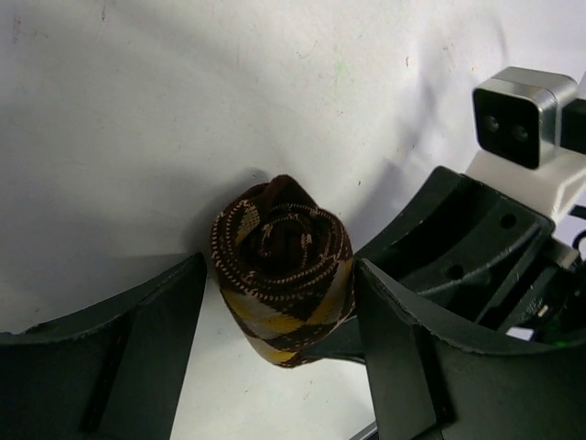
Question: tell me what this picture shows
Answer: a close-up of a brown and yellow patterned fabric bundle between dark gripper fingers, with another robot gripper reaching in from the right over a white surface.

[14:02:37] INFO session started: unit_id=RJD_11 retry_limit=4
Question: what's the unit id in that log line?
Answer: the unit id is RJD_11.

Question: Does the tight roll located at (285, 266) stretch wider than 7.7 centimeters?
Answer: no

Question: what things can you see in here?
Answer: a rolled-up patterned cloth, dark gripper fingers, another black and silver robot part, and a scuffed white surface.

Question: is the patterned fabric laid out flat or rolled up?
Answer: rolled up

